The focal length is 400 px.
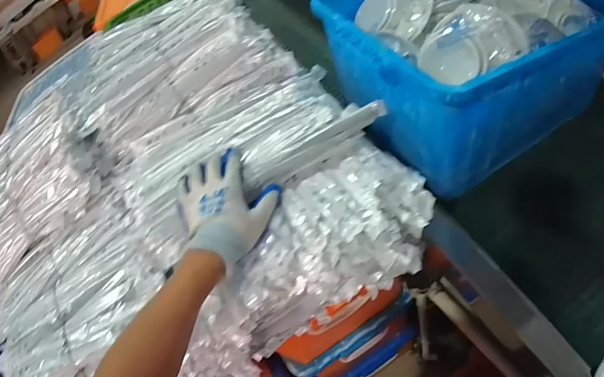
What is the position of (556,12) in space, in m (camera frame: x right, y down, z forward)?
(0.446, -0.339, 0.569)

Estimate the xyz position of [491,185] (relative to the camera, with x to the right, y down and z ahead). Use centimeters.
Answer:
(36.1, -0.8, 70.3)

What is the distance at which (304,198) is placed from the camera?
528 mm

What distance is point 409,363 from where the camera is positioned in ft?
4.183

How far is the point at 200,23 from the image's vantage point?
27.06 inches

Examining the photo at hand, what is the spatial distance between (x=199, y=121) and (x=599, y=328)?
2.369 feet

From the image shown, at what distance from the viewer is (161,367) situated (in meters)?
0.348

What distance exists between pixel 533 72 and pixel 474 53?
0.093 metres

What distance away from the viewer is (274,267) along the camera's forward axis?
48.3 centimetres

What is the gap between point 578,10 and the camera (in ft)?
1.853

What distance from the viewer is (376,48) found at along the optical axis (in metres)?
0.542

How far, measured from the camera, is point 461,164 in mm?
600

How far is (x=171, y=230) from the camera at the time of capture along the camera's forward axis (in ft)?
1.721

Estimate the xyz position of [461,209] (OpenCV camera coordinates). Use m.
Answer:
(0.290, 0.037, 0.685)
